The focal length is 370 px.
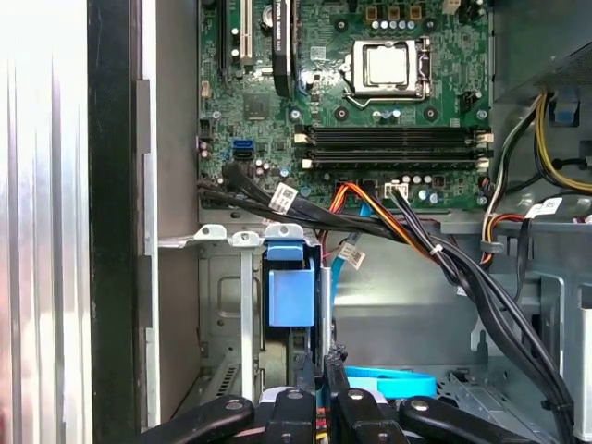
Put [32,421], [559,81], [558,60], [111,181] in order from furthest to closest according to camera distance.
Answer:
[32,421] → [559,81] → [558,60] → [111,181]

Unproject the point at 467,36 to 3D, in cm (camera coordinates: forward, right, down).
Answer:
(30.9, 14.6, -16.2)

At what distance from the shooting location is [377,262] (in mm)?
331

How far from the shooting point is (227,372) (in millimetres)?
301

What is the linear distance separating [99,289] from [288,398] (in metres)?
0.093

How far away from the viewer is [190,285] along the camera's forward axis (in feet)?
0.964

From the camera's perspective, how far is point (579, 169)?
1.043ft

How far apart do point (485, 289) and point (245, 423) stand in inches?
7.32

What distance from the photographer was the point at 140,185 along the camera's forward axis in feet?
0.515

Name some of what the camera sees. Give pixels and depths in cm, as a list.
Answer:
- disk (289,296): 17.1 cm

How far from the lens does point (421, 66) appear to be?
308 millimetres

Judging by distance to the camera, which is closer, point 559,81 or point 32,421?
point 559,81

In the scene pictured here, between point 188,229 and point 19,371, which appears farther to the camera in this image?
point 19,371

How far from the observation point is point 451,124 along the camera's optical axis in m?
0.310

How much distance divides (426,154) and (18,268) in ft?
1.228

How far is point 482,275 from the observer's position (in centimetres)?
24.6

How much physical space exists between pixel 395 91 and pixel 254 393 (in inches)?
10.07

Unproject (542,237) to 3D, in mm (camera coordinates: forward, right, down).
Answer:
(242, 165, 7)
